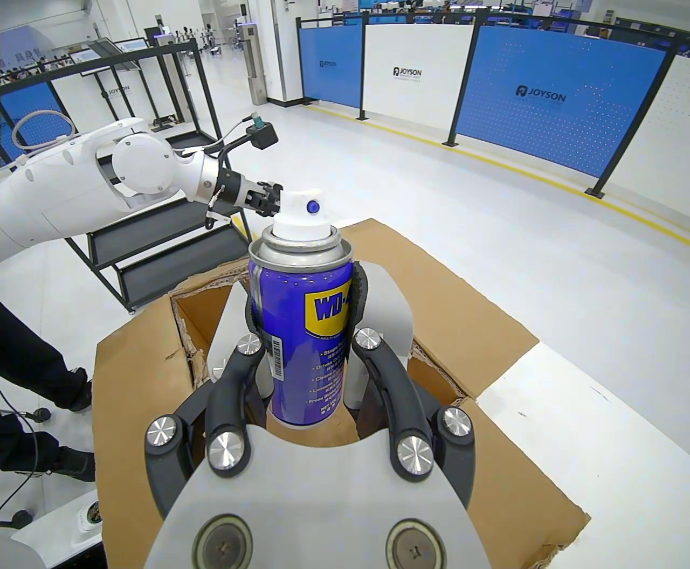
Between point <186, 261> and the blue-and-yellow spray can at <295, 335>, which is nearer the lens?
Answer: The blue-and-yellow spray can at <295, 335> is closer to the camera.
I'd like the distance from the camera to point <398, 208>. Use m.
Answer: Somewhere near 1.999 m.
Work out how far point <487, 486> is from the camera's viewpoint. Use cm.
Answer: Looks like 19.3 cm.
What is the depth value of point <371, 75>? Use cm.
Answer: It's roughly 321.0 cm from the lens.
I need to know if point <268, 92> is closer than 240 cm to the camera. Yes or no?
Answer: no
